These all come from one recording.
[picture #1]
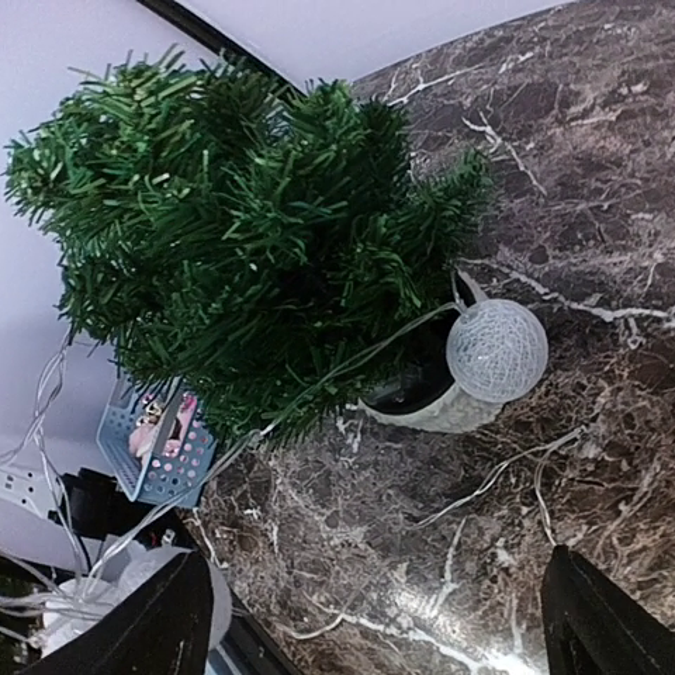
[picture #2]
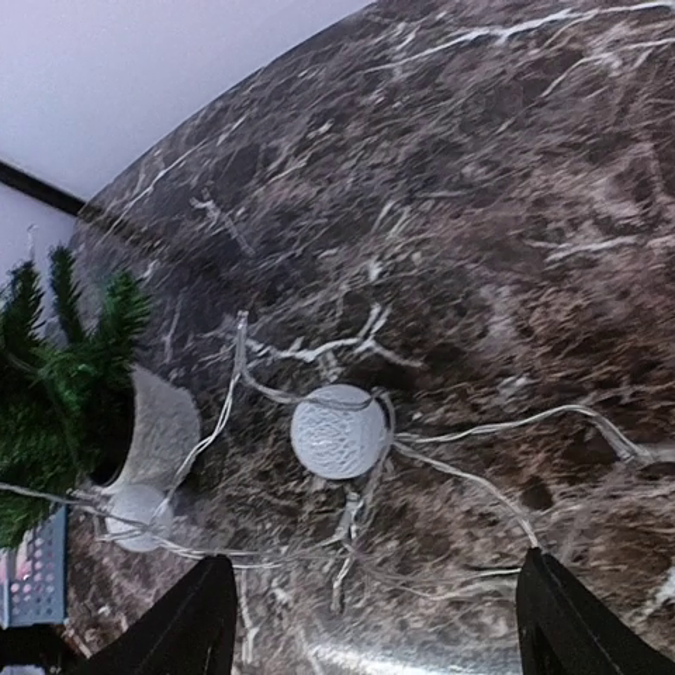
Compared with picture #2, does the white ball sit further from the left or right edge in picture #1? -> left
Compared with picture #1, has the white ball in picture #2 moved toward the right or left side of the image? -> left
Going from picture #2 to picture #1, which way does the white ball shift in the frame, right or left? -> right
